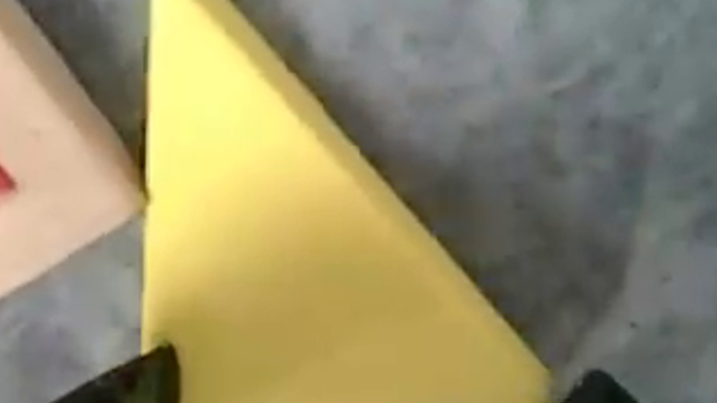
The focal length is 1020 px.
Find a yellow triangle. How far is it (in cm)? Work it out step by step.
Location: (353, 376)
Edge pixels: (145, 291), (484, 299)
Size in the image = sqrt((484 - 145)**2 + (299 - 291)**2) = 339 px
True size ~ 3.6 cm
Distance = focal length * true size / size in the image = 1020 * 3.6 / 339 = 10.8 cm
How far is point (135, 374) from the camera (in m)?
0.114
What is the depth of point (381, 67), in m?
0.106
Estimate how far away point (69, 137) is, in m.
0.102
